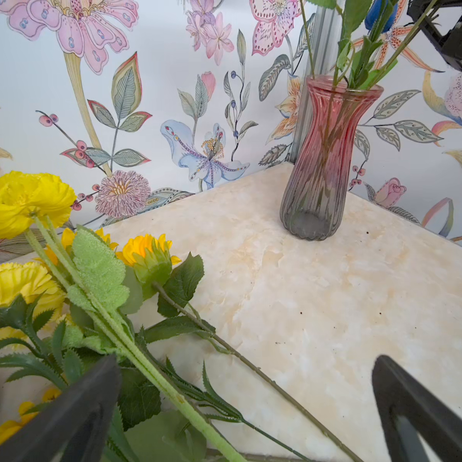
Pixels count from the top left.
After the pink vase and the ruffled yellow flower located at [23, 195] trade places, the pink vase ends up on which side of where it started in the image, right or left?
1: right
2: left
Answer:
2: left
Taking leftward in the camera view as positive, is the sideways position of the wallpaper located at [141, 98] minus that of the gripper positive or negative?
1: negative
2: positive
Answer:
2: positive
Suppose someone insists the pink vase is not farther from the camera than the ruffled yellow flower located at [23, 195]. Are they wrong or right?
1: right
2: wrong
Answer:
2: wrong
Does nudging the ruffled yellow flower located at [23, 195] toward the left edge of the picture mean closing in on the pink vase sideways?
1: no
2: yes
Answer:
1: no
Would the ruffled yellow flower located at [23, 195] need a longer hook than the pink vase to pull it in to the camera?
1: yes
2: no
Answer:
2: no
